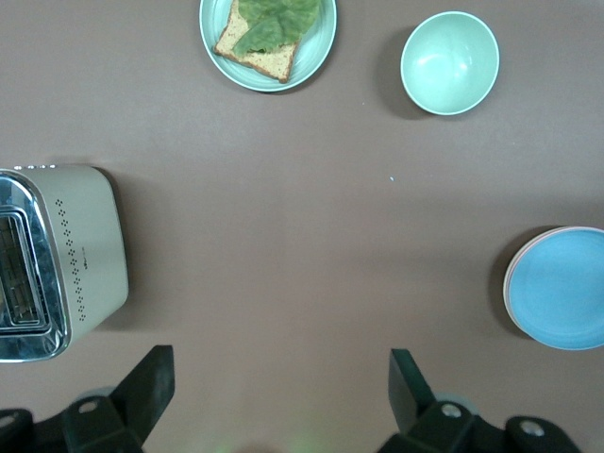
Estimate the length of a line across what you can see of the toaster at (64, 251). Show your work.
Real span ≈ 25.5 cm
Edge pixels: (64, 165), (64, 349)
Apparent span = 349 − 165 = 184 px
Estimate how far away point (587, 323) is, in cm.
60.7
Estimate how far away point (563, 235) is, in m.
0.576
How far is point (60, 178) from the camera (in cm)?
48.6
